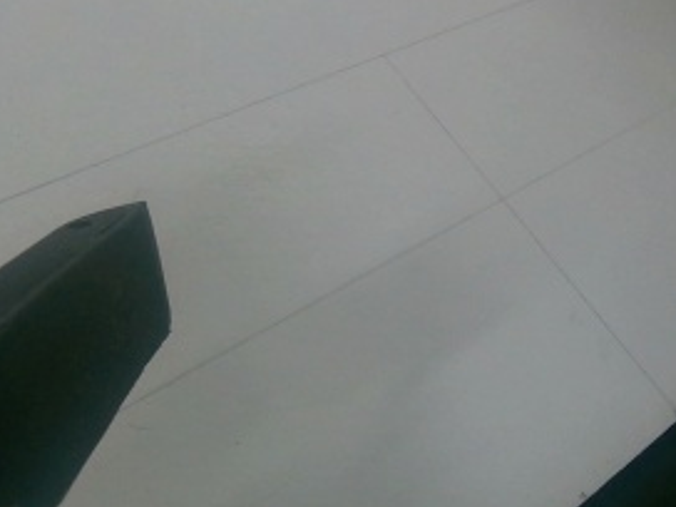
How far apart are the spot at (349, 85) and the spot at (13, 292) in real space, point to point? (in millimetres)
About 205 mm.
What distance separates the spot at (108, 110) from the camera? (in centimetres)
About 23.5 cm.
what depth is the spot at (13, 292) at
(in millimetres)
About 65 mm.
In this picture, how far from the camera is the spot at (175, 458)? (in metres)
About 0.173 m.
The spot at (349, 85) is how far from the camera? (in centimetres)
About 24.9 cm.
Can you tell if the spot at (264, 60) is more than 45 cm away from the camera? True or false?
False.
